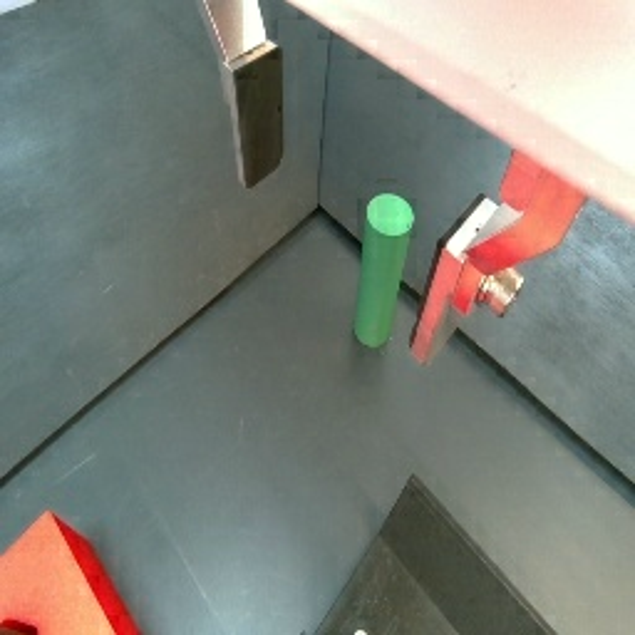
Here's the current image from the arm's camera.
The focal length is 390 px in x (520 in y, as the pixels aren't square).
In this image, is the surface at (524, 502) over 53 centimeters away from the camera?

no

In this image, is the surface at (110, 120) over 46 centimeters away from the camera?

no

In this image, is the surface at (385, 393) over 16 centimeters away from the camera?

yes

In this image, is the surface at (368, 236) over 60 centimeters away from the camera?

no

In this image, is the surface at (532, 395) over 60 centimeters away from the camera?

no

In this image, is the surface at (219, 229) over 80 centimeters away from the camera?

no

